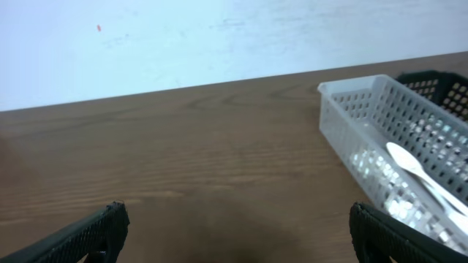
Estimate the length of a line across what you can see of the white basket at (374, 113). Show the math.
Actual size ≈ 16.3 cm
Opposite edges: (373, 202), (433, 103)
Apparent size = √((433 - 373)² + (202 - 103)²) = 116 px
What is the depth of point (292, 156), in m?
0.40
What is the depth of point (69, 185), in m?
0.38
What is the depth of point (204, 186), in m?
0.36
